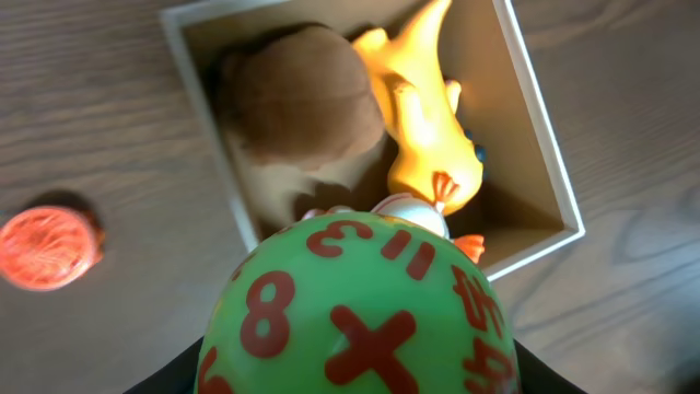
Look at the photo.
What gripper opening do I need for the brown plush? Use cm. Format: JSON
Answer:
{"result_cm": 8.4}
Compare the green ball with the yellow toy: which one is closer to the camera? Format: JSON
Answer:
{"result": "green ball"}
